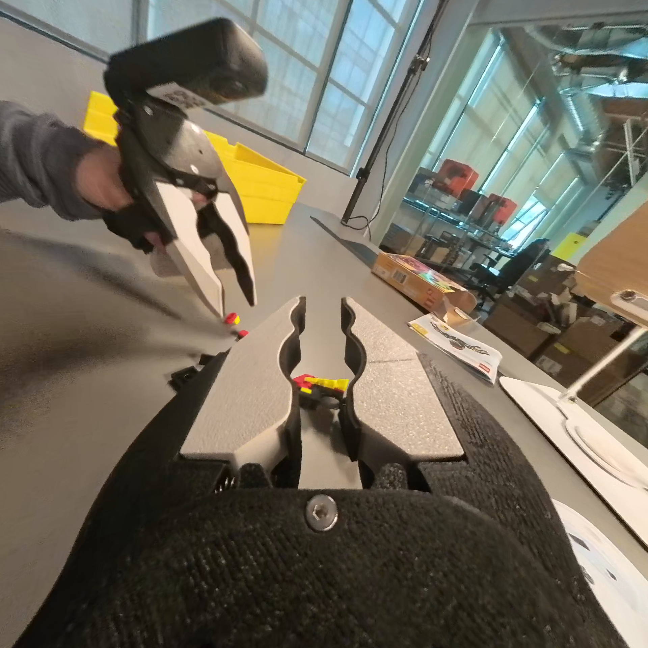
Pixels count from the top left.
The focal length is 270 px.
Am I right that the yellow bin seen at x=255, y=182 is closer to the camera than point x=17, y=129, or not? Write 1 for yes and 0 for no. 0
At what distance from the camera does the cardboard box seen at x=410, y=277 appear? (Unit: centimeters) Around 52.3 centimeters
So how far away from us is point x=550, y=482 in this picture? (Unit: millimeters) Around 257 millimeters
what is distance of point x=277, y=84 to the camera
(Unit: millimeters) Around 2539 millimeters
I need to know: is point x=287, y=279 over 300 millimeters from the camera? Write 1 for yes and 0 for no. 1
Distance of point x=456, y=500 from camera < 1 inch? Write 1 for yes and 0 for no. 0
